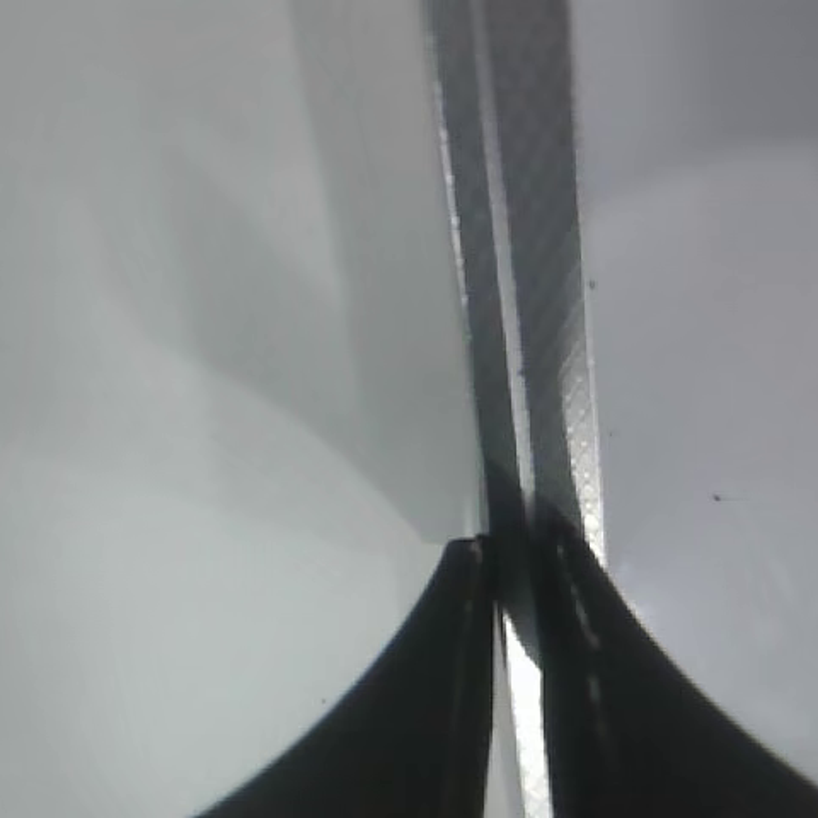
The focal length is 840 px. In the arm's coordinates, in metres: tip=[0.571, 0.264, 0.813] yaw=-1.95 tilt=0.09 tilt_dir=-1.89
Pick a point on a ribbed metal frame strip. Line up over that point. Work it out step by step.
Ribbed metal frame strip: pixel (537, 307)
Going straight down, the gripper lands at: (507, 530)
Error right in the image ≈ 0.004 m
Error up in the image ≈ 0.039 m
Image right, in the arm's axes = (cos(yaw), sin(yaw)) = (cos(-1.95), sin(-1.95)) = (-0.370, -0.929)
Image up, in the arm's axes = (-sin(yaw), cos(yaw)) = (0.929, -0.370)
Move = error right × image right + error up × image up = 0.004 × (-0.370, -0.929) + 0.039 × (0.929, -0.370) = (0.035, -0.018) m
Goal = tip + move = (0.571, 0.264) + (0.035, -0.018) = (0.606, 0.246) m
Length of the move = √(0.035² + (-0.018)²) = 0.039 m
Lined up to begin with (within 0.02 m)? 0.039 ≥ 0.02, so no
